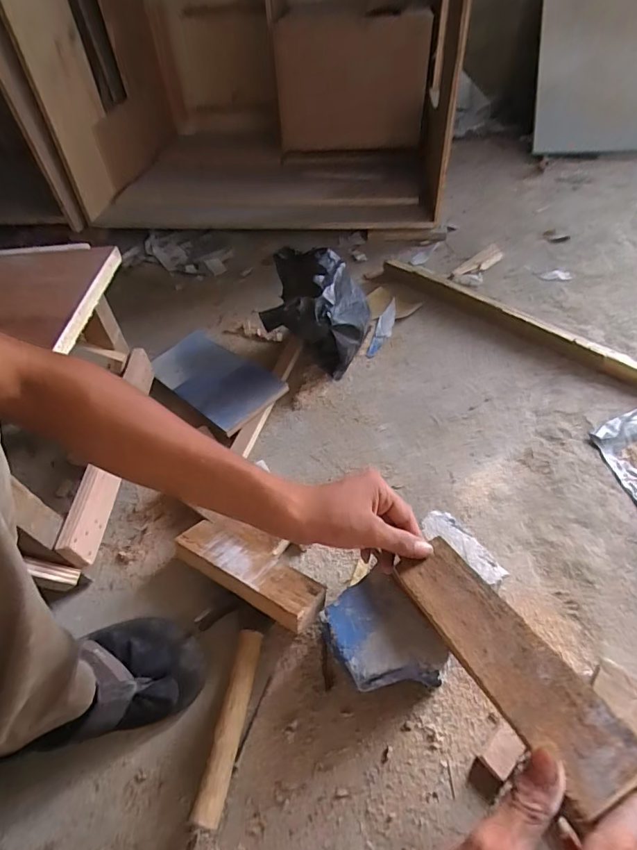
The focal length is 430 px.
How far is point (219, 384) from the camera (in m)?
0.79
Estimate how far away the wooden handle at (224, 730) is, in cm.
45.2
